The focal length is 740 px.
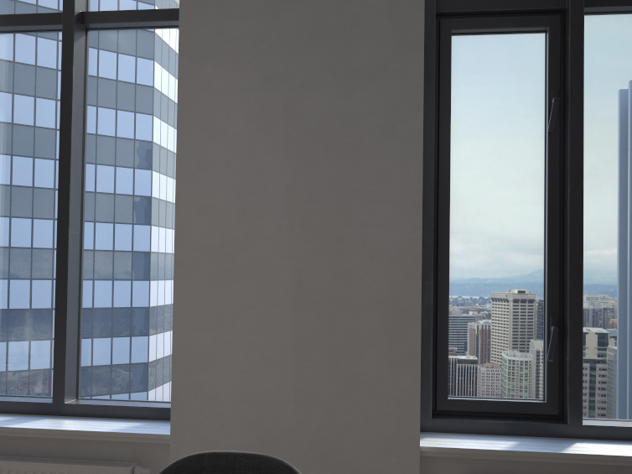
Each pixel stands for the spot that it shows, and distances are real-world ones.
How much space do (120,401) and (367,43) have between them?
1.98 meters

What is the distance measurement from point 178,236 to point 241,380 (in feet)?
2.09

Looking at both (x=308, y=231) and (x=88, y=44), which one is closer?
(x=308, y=231)

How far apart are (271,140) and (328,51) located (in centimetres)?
42

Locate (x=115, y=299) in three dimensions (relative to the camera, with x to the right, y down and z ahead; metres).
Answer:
(-0.96, 0.30, 3.53)

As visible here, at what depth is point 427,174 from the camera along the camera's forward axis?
3256 mm

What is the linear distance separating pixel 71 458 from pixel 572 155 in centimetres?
252

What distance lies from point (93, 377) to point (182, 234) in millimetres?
990

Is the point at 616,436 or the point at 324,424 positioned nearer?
the point at 324,424

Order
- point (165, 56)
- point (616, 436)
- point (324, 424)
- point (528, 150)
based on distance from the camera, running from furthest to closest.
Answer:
point (165, 56) → point (528, 150) → point (616, 436) → point (324, 424)

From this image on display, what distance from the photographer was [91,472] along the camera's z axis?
3.06m

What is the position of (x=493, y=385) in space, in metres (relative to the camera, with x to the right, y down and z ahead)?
(0.79, 0.66, 3.29)

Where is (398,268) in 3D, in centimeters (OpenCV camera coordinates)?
(32, 12, 291)

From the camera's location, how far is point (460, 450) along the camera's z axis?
290 centimetres

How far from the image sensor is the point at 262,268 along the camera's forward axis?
9.77ft

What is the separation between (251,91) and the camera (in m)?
3.02

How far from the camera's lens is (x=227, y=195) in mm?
3011

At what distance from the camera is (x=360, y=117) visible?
2.96 m

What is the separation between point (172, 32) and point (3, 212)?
120cm

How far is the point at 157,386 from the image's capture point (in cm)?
348

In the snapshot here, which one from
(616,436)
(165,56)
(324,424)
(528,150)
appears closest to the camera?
(324,424)

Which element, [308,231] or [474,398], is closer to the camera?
[308,231]

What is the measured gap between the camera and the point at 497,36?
11.1ft
